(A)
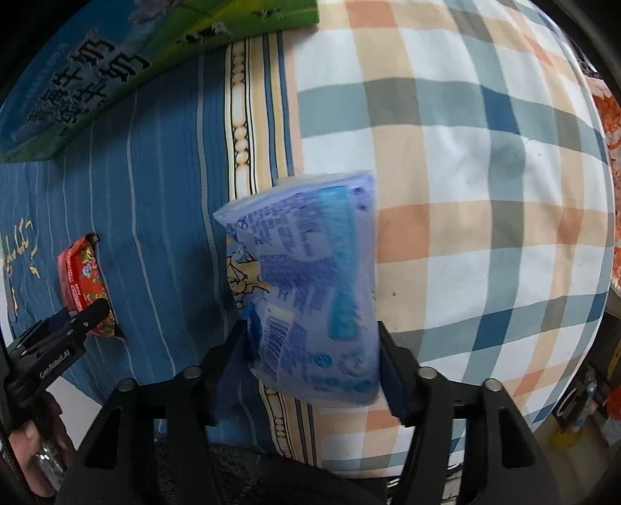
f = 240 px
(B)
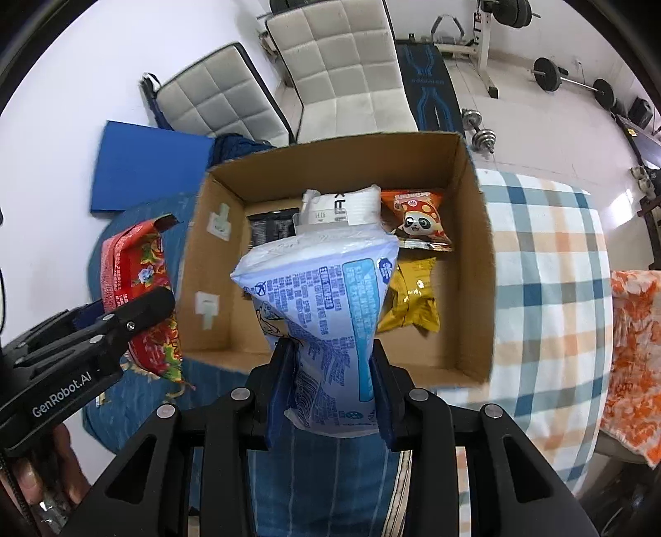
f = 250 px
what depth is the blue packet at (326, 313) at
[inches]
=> 4 inches.
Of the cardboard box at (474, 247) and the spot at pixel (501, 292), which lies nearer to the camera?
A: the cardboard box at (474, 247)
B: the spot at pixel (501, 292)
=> A
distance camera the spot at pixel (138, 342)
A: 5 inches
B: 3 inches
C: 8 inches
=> A
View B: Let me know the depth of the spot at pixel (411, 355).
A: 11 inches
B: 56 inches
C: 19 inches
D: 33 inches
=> A
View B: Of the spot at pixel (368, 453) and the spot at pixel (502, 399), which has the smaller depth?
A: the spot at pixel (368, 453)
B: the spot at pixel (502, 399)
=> B
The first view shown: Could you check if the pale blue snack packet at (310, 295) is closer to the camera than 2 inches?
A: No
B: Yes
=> A
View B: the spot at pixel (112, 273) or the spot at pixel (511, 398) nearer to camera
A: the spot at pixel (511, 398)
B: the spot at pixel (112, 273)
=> B
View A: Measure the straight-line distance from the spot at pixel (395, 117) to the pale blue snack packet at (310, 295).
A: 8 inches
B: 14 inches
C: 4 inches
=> C
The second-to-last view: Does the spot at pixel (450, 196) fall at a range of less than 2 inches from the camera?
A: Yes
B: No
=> B
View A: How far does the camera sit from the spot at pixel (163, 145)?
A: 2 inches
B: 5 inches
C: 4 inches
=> B
